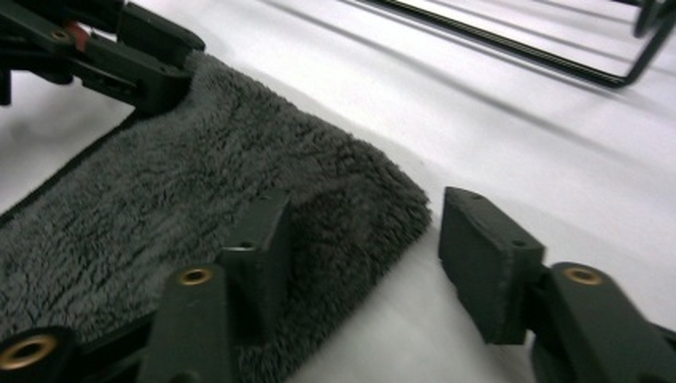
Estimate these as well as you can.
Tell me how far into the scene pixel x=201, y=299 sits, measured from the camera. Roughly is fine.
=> 6 cm
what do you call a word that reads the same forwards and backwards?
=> a palindrome
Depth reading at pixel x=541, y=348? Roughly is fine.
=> 7 cm
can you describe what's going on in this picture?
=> a fuzzy dark grey cloth is lying on a white surface, with black gripper fingers in the foreground near one of its corners. another black gripper at the upper left seems to be holding the cloth's edge. part of a black wire frame or rack shows at the top right.
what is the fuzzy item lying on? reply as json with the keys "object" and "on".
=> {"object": "dark grey fuzzy cloth", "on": "white surface"}
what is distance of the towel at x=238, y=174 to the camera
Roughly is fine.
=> 12 cm
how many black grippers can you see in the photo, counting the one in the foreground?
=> there are two black grippers in view.
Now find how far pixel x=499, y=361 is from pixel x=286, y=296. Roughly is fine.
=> 6 cm
